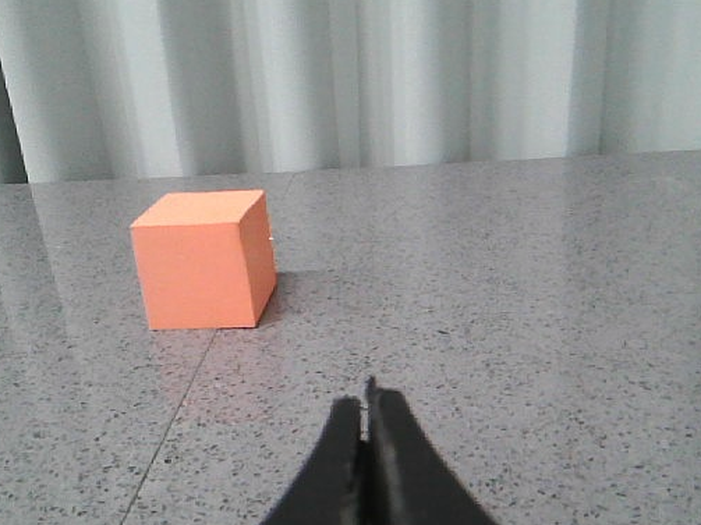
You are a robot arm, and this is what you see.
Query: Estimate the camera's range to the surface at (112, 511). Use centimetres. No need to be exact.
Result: 25 centimeters.
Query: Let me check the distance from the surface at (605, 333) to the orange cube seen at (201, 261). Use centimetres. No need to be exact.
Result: 21 centimeters.
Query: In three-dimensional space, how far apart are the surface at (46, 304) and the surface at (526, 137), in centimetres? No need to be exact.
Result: 48 centimeters.
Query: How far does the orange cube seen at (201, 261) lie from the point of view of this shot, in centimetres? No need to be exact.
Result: 37 centimeters.
